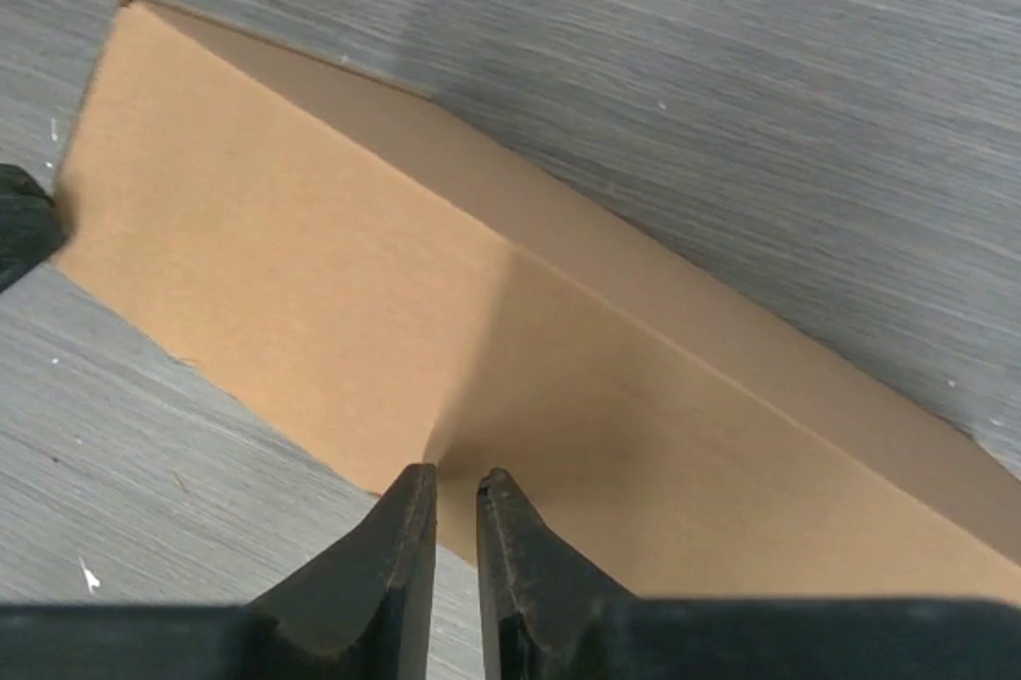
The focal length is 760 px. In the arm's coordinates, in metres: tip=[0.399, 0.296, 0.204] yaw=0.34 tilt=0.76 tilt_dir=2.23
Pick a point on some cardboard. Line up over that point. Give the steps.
Cardboard: at (441, 318)
Spot straight below the gripper: (453, 479)
Gap right in the image ≈ -0.003 m
Gap up in the image ≈ 0.032 m
Image right, in the arm's axes = (cos(yaw), sin(yaw)) = (cos(0.34), sin(0.34)) = (0.943, 0.333)
Image up, in the arm's axes = (-sin(yaw), cos(yaw)) = (-0.333, 0.943)
Move = gap right · image right + gap up · image up = -0.003 · (0.943, 0.333) + 0.032 · (-0.333, 0.943) = (-0.013, 0.029) m
New position = tip + move = (0.399, 0.296) + (-0.013, 0.029) = (0.386, 0.325) m
Length of the move = √((-0.013)² + 0.029²) = 0.032 m
Lined up already (within 0.02 m)? 0.032 ≥ 0.02, so no
